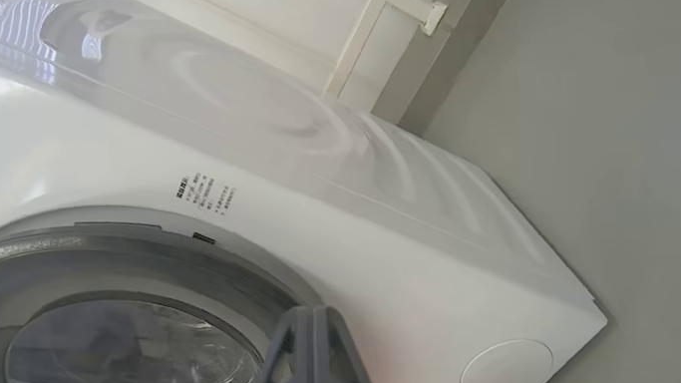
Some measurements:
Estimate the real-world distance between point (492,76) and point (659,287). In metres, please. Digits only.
0.517
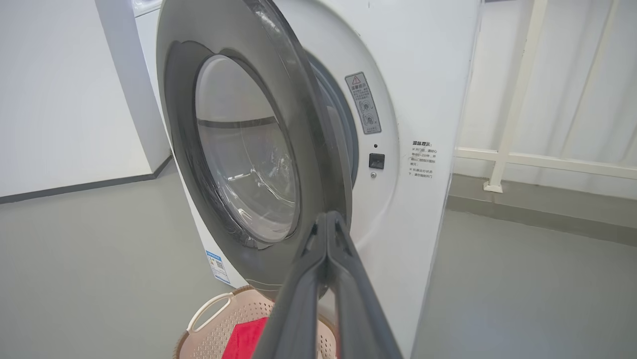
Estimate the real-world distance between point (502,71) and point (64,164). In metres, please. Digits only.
2.041
